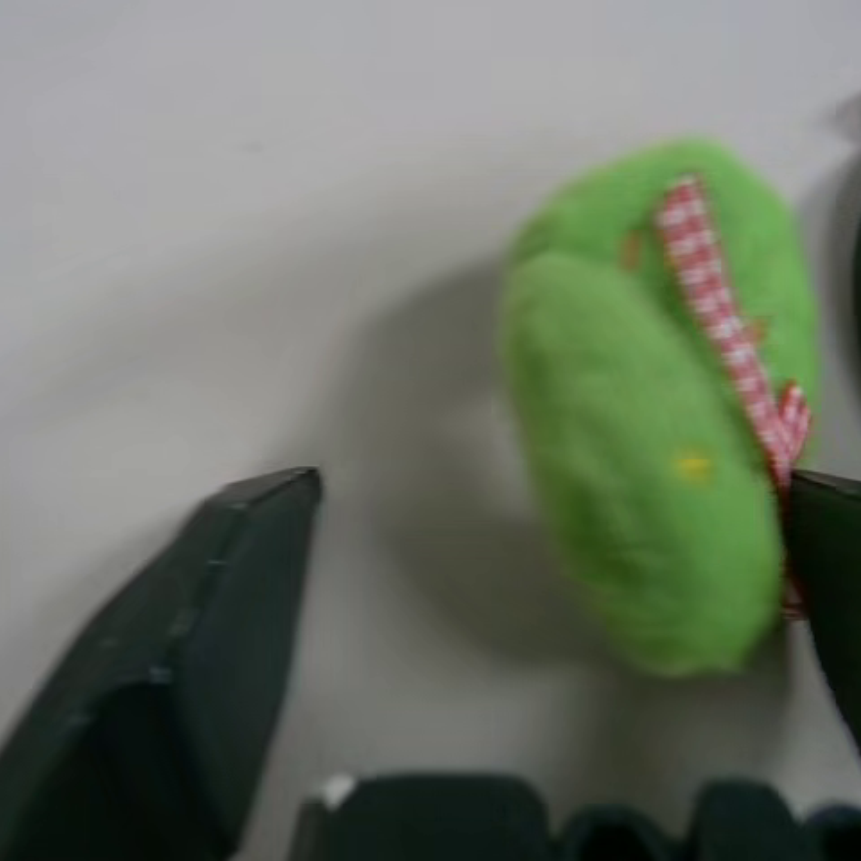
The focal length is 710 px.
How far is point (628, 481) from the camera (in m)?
0.077
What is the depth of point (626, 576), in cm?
7.9
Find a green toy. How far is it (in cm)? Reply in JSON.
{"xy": [653, 451], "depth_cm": 7.7}
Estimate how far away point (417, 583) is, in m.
0.101
